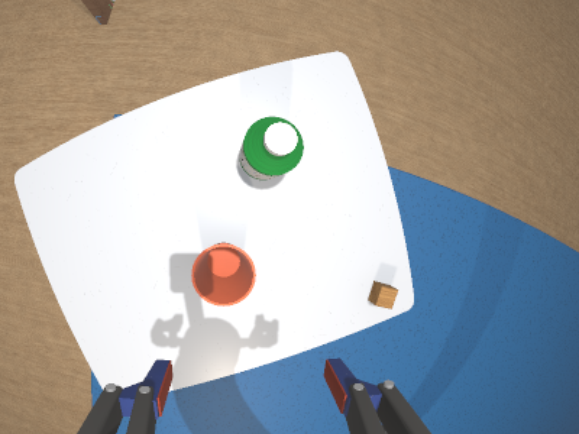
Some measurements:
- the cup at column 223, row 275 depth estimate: 0.414 meters.
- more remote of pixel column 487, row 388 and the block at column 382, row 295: Pixel column 487, row 388.
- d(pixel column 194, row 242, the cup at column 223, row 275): 0.060 meters.
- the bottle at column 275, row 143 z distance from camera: 0.284 meters.
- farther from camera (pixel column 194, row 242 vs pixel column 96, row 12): Pixel column 96, row 12.
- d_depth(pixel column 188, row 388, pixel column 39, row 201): 0.064 meters.
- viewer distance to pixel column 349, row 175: 0.446 meters.
